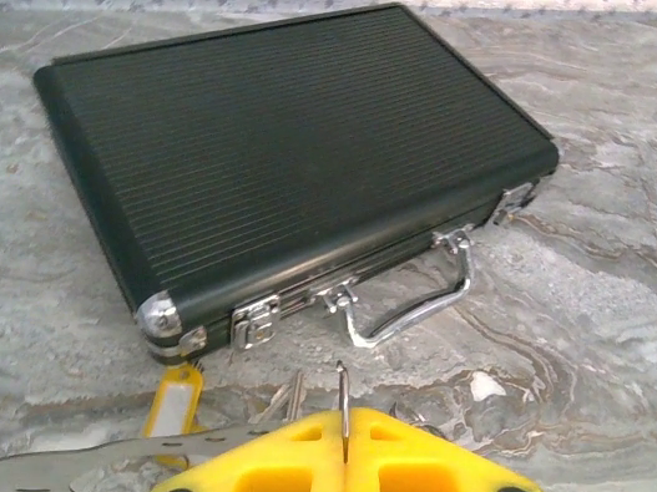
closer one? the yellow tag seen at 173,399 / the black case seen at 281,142 The yellow tag
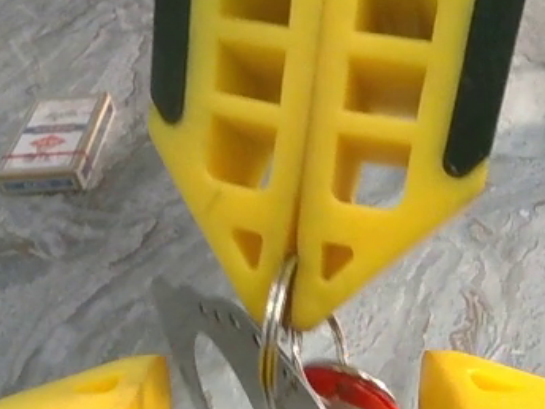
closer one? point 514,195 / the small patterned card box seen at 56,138 Point 514,195
